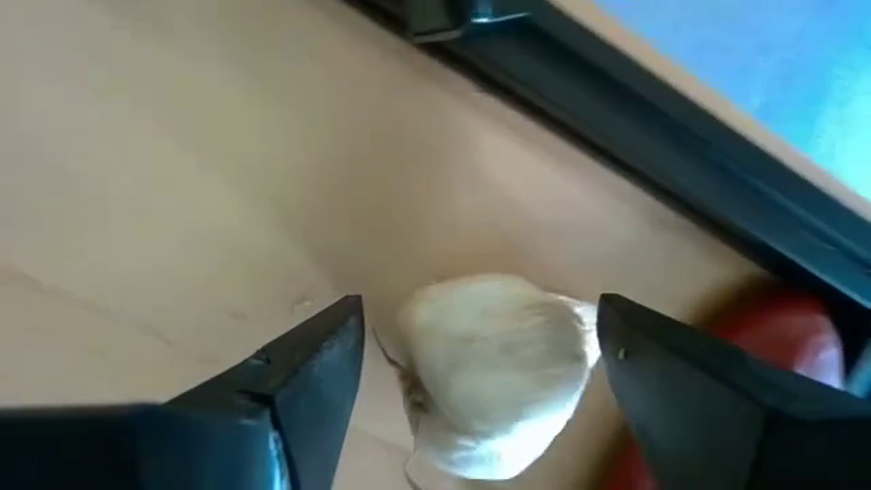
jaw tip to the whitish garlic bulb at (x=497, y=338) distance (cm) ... 1.1
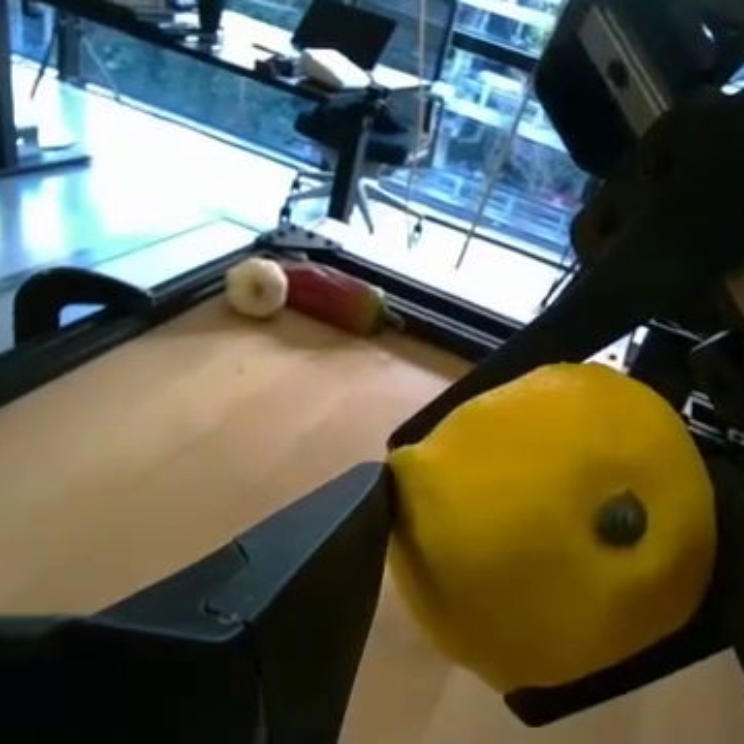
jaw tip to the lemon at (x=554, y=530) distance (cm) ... 1.9
